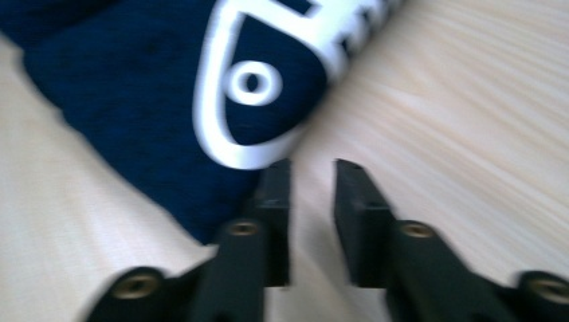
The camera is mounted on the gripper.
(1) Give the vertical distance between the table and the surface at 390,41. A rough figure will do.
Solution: Around 0 centimetres
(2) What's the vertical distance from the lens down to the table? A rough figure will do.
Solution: Around 13 centimetres
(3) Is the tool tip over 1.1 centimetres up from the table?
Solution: Yes
